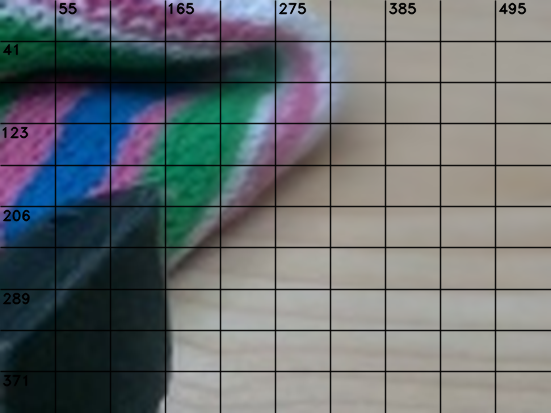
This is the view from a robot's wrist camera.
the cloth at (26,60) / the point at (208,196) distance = 4 centimetres
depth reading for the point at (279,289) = 18 centimetres
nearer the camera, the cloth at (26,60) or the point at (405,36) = the cloth at (26,60)
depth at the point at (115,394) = 9 centimetres
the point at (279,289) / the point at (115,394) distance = 9 centimetres
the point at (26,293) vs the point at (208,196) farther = the point at (208,196)
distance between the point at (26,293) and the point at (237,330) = 10 centimetres
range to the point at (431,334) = 17 centimetres
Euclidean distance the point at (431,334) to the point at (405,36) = 11 centimetres
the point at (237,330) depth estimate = 17 centimetres
